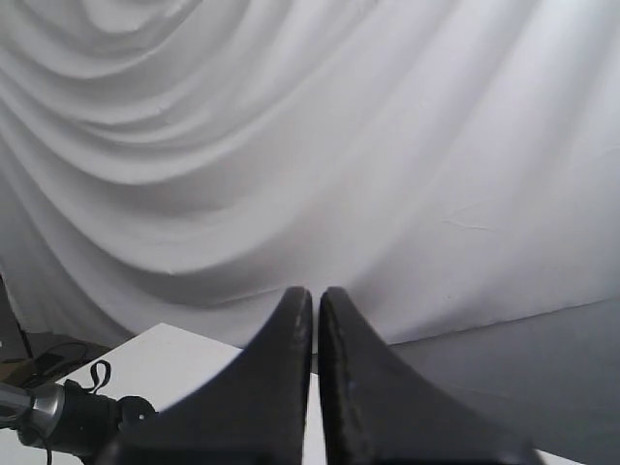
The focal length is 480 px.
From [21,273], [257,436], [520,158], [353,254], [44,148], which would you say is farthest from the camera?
[21,273]

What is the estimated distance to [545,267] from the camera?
840 mm

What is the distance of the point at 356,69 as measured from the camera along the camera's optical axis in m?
0.840

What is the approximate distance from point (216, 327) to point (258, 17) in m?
0.767

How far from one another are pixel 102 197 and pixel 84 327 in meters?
0.515

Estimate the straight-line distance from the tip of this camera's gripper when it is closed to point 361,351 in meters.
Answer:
0.038

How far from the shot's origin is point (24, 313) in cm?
171.4

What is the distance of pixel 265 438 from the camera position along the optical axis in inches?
2.13

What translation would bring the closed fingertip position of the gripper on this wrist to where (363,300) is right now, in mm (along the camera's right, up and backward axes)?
(119, -165, -934)

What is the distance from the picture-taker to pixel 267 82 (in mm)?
899

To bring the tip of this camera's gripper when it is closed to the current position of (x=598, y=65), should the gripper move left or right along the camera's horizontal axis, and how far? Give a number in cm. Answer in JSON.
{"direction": "right", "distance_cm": 41.0}

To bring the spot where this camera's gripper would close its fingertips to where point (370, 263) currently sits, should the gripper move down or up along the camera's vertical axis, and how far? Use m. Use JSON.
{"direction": "down", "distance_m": 0.075}

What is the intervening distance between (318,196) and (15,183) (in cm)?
100.5

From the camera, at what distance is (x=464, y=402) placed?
102.2 centimetres

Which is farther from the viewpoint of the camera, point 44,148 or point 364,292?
point 44,148

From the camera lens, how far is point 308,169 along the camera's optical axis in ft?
3.101

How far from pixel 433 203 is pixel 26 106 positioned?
3.571 feet

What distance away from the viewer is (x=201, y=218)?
1.131 m

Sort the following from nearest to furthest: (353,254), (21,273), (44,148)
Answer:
(353,254) → (44,148) → (21,273)

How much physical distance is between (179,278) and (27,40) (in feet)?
2.265

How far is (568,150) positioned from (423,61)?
0.887 feet

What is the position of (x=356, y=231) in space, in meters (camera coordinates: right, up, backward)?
(0.094, -0.041, -0.964)

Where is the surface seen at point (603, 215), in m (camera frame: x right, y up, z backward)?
(0.465, -0.007, -0.764)

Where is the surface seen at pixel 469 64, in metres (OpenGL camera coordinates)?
(0.258, 0.236, -0.775)

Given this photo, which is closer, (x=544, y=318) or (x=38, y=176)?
(x=544, y=318)

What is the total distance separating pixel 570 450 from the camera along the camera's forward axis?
2.894 ft

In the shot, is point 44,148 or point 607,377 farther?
point 44,148
